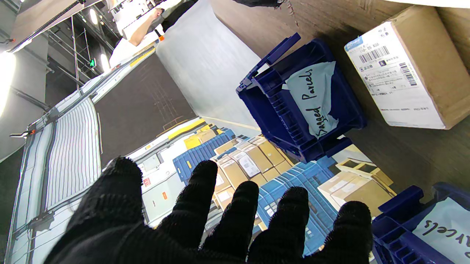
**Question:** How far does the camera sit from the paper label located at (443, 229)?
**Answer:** It's about 25.3 centimetres away.

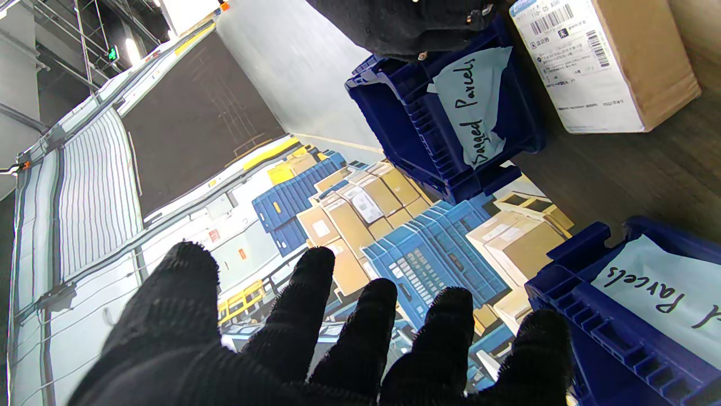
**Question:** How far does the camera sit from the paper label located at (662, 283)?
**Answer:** It's about 26.8 centimetres away.

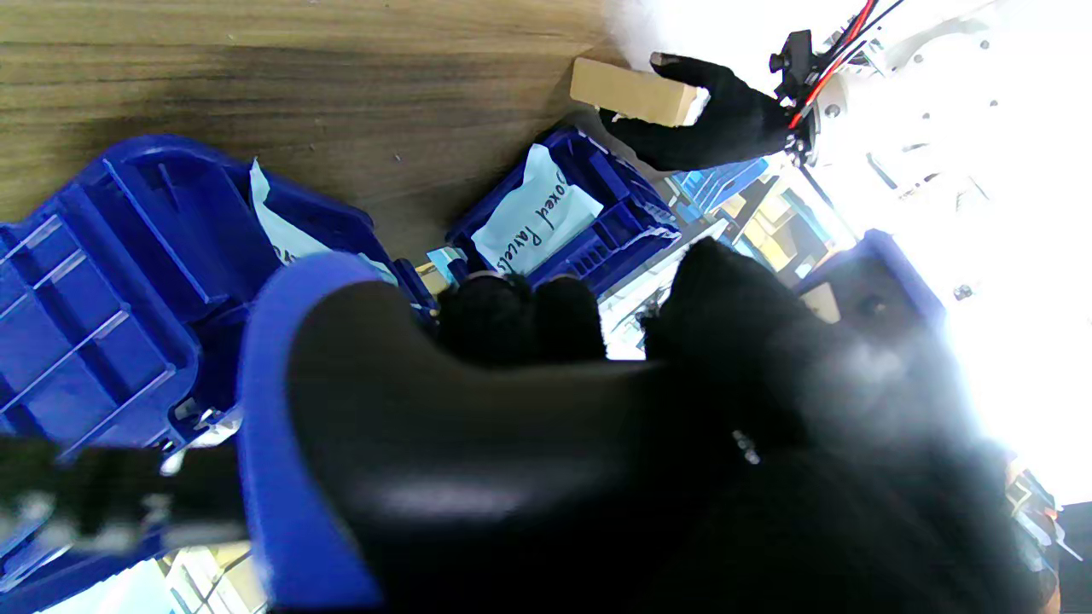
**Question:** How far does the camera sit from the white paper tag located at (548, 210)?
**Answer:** It's about 47.8 centimetres away.

